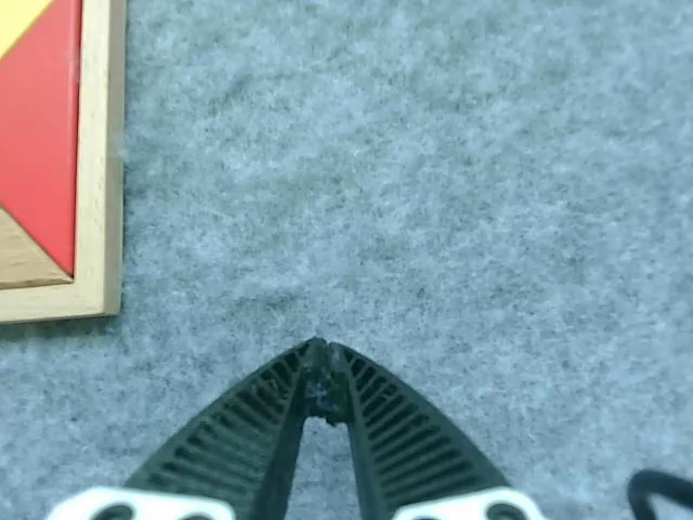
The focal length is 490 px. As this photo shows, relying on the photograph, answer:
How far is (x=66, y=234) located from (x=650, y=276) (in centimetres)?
16.1

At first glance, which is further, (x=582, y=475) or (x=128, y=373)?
(x=128, y=373)

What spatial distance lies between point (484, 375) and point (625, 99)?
84 millimetres

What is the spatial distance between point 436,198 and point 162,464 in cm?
9.3

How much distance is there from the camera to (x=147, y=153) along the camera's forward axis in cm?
15.2

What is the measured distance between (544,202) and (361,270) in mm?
53

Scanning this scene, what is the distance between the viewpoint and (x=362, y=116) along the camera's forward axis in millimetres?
143

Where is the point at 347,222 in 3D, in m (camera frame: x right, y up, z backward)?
(-0.003, 0.011, -0.139)

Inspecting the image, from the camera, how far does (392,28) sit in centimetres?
14.6

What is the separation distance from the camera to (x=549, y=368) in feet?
0.416

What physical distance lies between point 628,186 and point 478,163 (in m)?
0.040

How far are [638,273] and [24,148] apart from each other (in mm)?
178

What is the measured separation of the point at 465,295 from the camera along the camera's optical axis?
0.434ft

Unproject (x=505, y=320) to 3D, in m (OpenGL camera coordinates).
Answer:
(0.039, -0.016, -0.130)

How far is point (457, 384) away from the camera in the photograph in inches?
5.08

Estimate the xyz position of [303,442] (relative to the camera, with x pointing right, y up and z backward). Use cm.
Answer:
(-1.5, -4.9, -13.2)

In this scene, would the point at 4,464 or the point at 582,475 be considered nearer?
the point at 582,475

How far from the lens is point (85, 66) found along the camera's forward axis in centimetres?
15.0

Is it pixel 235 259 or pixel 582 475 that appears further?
pixel 235 259

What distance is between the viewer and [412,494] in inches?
3.16

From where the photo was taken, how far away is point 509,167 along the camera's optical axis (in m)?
0.136
